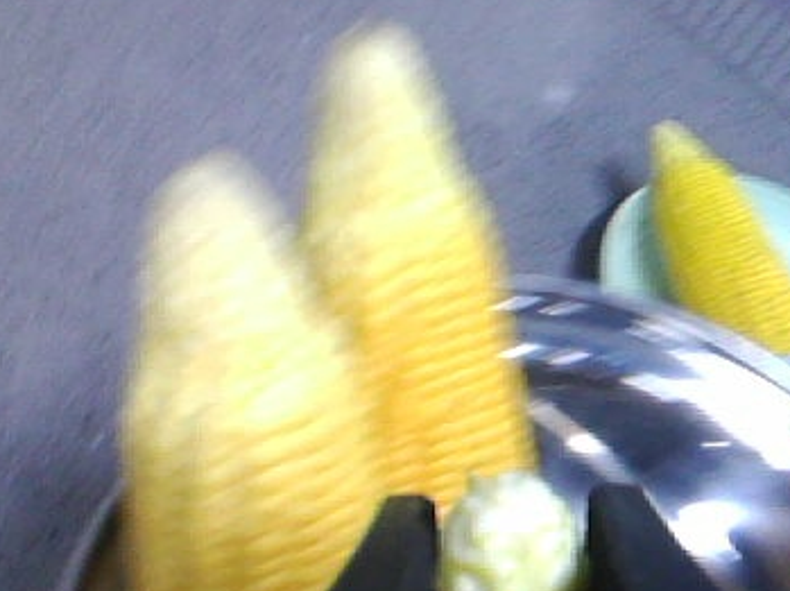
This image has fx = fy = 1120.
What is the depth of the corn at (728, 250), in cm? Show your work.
Physical size ~ 4.6 cm
Opposite edges: (671, 284), (763, 230)
Apparent size = sqrt((763 - 671)**2 + (284 - 230)**2) = 107 px
Depth = focal length * physical size / apparent size = 1120 * 4.6 / 107 = 48.1 cm
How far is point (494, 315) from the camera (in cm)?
22.8
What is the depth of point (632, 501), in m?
0.112
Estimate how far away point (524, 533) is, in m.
0.109
